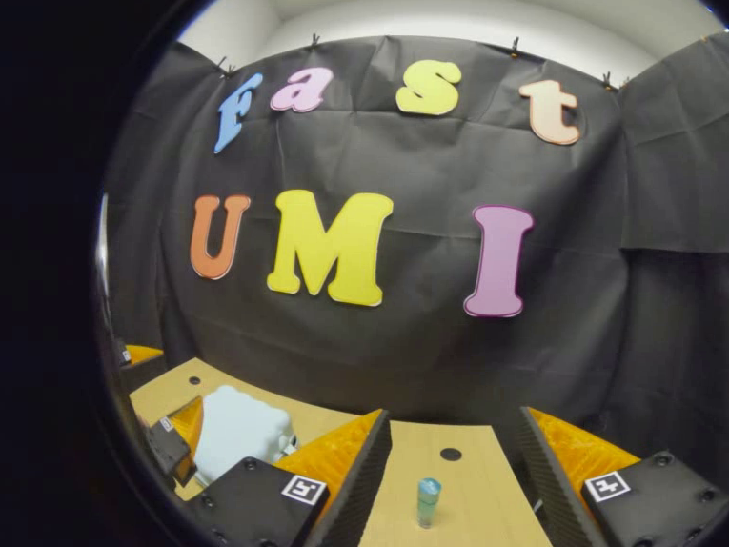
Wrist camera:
distance from camera to point (463, 127) (centimetres):
75.9
point (402, 397) distance from lens (centimetres):
81.6
greater camera distance (point (313, 377), point (467, 268)):
point (313, 377)
